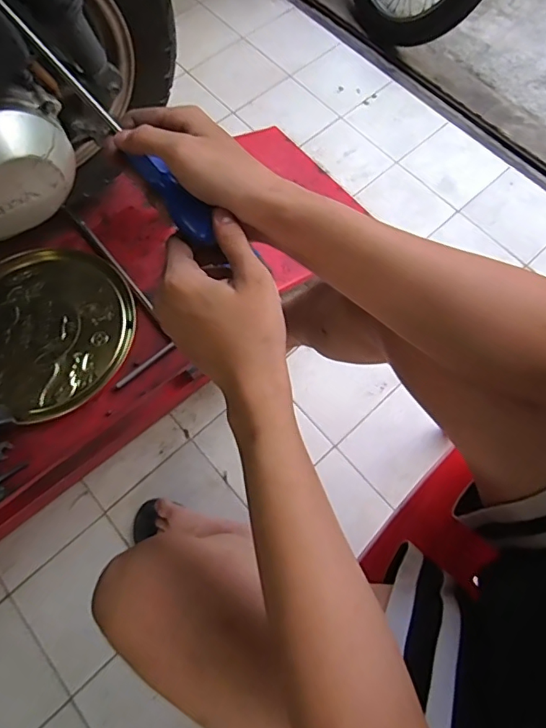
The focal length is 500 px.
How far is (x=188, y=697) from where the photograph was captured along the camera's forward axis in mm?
394

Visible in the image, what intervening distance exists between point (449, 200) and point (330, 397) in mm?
563

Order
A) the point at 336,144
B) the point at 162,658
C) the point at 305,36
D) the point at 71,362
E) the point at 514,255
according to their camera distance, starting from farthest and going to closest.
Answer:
the point at 305,36 > the point at 336,144 > the point at 514,255 > the point at 71,362 > the point at 162,658

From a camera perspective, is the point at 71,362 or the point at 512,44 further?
the point at 512,44

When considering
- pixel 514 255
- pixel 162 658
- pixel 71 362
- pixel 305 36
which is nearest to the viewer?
pixel 162 658

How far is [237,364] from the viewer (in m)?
0.320

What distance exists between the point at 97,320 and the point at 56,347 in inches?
2.59

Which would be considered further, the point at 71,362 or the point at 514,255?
the point at 514,255

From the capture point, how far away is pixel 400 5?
4.419 feet

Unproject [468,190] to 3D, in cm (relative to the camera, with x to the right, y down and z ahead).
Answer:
(46.6, -41.6, 113.4)

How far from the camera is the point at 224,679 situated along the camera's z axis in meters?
0.383

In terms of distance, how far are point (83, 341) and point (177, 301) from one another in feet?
1.439

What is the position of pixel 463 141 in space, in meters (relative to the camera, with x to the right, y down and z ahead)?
(0.482, -0.564, 1.194)

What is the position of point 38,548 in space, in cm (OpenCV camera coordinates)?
(-42.5, 33.2, 95.4)

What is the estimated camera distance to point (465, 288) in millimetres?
330

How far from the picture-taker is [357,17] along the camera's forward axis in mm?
1409

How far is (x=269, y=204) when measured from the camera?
324 millimetres

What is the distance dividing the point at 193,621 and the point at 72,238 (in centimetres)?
59.8

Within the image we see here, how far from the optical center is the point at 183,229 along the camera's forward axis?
34.7cm

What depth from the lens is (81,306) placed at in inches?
28.58

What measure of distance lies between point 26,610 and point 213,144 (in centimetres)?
91.8

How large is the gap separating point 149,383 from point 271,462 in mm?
411

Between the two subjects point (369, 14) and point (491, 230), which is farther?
point (369, 14)
